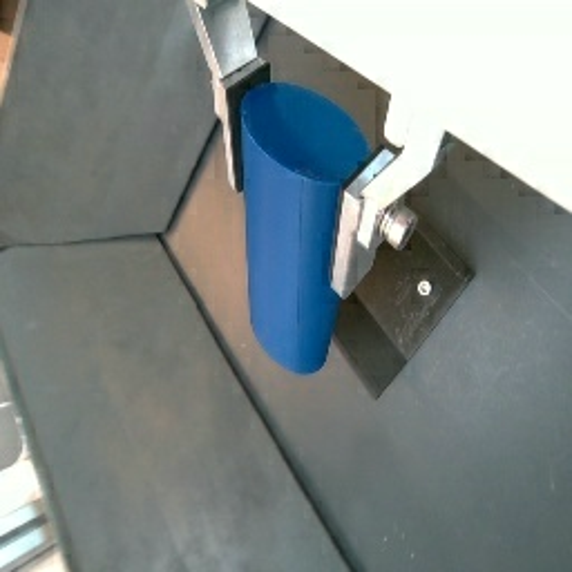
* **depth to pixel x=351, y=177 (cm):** 11.1
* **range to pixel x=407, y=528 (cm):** 31.1
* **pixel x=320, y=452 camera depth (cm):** 35.4
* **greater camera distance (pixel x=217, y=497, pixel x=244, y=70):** pixel x=217, y=497
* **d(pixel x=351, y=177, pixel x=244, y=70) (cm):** 5.6
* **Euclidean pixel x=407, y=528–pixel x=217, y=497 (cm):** 18.1
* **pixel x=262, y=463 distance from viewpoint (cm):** 36.2
